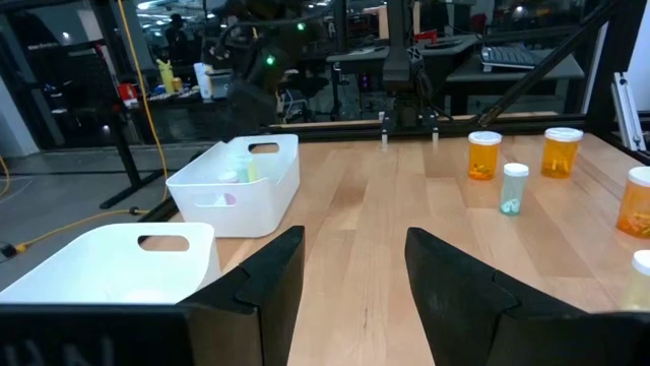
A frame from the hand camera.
Gripper vs the pale yellow bottle near [635, 301] in the camera picture: move up or move down to point straight at it?
Down.
In the direction the gripper is pointing, how far off is the pale yellow bottle near [635, 301], in mm?
128 mm.
Q: lateral offset of the pale yellow bottle near [635, 301] from the end effector's fingertips. Use mm.
Right 247 mm.
